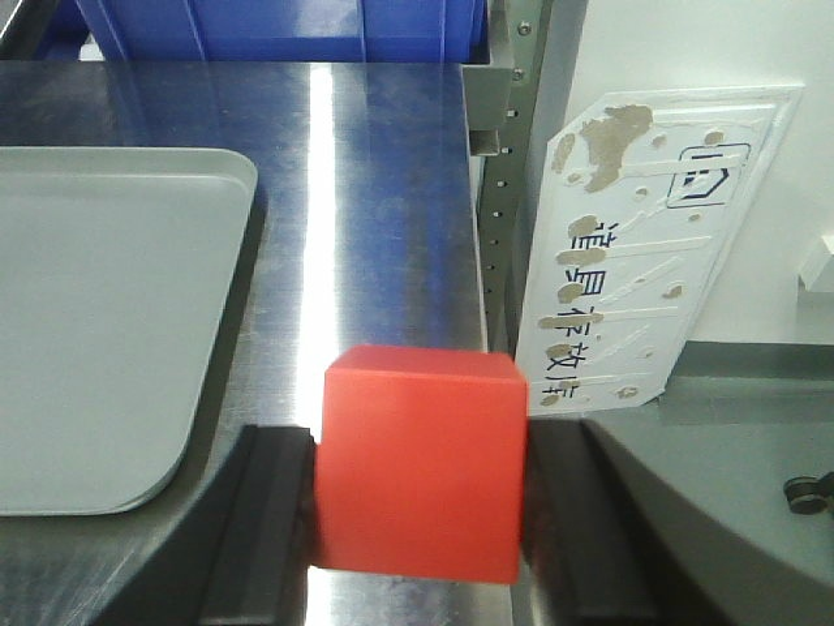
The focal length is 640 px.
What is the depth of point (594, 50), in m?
0.748
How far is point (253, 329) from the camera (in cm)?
34.5
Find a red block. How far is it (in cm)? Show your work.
Position in the image: (421, 453)
Edge pixels: (412, 576), (427, 349)
Size in the image = sqrt((427 - 412)**2 + (576 - 349)**2) = 227 px
Real size ~ 3.8 cm
Distance = focal length * real size / size in the image = 640 * 3.8 / 227 = 10.7 cm
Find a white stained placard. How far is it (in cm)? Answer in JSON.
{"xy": [653, 176], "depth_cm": 85.9}
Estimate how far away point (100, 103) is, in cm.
49.2
